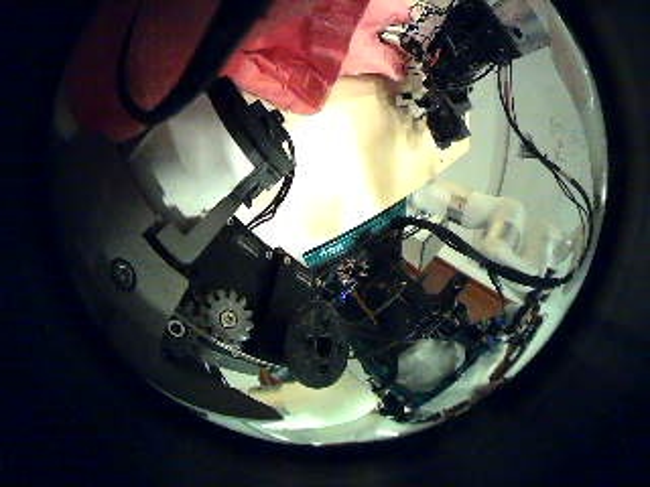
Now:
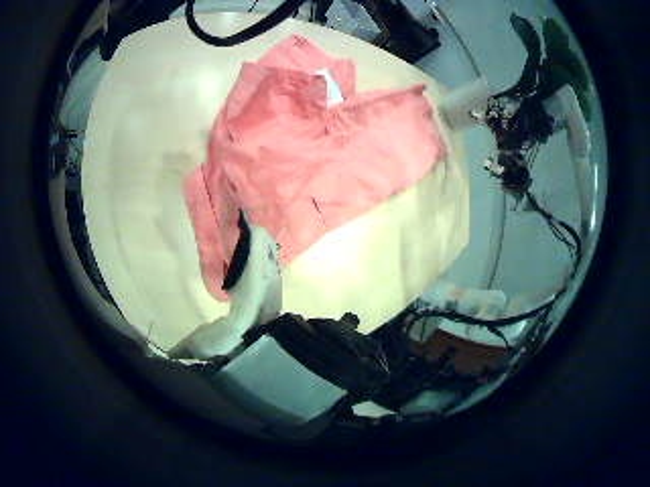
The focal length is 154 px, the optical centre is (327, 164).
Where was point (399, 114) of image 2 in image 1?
out of view
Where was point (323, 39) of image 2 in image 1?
out of view
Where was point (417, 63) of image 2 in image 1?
out of view
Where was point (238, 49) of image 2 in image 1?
out of view
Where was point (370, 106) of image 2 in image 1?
out of view
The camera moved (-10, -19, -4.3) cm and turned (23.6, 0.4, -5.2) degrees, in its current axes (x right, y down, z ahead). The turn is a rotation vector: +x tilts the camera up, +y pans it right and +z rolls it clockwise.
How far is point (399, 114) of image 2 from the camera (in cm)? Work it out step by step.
Match in image 1: out of view, so can't triangulate
Depth by eye ≈ 33.4 cm
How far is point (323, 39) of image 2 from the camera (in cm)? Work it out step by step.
Match in image 1: out of view, so can't triangulate
Depth by eye ≈ 28.1 cm
